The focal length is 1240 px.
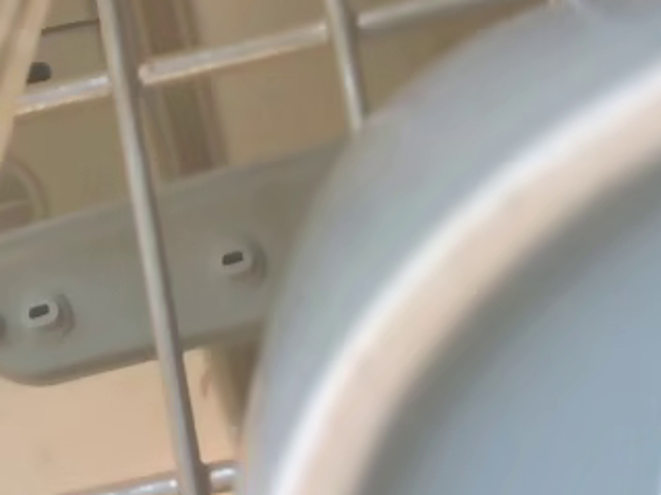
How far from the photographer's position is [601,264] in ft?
0.223

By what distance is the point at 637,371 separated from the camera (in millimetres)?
68

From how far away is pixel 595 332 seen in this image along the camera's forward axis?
6.8 centimetres

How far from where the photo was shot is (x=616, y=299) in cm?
6.8

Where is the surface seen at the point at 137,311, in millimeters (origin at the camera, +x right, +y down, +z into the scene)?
(-34, 11, 222)

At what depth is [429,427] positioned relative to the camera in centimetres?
6.9

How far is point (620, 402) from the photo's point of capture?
69 mm

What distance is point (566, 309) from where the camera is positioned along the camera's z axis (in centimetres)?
6.8

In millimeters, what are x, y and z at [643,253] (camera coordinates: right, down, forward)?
(17, 0, 68)

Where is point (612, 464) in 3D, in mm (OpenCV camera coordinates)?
(16, 12, 69)

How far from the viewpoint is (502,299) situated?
6.8cm

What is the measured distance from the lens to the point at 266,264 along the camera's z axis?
21.4 centimetres
